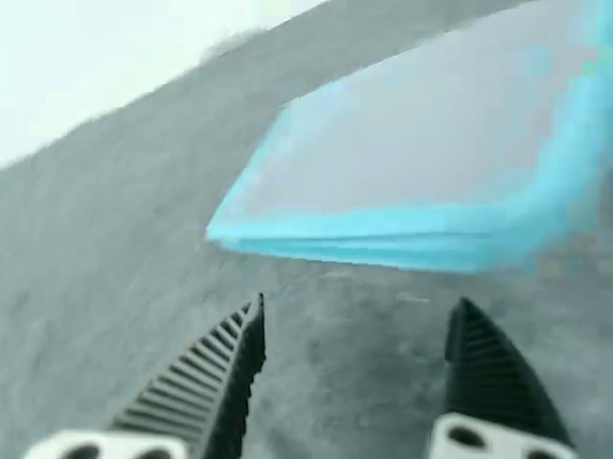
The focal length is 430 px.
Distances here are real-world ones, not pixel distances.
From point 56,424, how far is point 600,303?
270 millimetres

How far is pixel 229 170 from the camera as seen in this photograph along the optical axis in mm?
290

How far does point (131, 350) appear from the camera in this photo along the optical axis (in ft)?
0.785

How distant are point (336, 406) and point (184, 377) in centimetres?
11.7

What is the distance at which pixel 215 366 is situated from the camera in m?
0.096

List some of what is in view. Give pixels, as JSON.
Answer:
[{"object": "pouch", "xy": [431, 163]}]

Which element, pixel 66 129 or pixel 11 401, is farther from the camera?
pixel 66 129

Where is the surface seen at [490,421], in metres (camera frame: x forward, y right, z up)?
(0.078, 0.033, -0.034)

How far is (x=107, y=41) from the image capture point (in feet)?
1.175

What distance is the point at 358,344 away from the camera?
20.2cm

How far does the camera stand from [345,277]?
0.727 ft

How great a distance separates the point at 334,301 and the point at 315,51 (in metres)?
0.213

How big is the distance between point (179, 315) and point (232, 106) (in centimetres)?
17.0

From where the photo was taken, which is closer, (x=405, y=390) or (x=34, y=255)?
(x=405, y=390)

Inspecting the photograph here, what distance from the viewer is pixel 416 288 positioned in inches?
8.16

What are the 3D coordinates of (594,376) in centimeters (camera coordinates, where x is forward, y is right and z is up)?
(16.7, 11.2, -5.6)

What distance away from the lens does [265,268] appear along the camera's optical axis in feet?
0.784

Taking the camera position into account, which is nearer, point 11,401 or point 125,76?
point 11,401
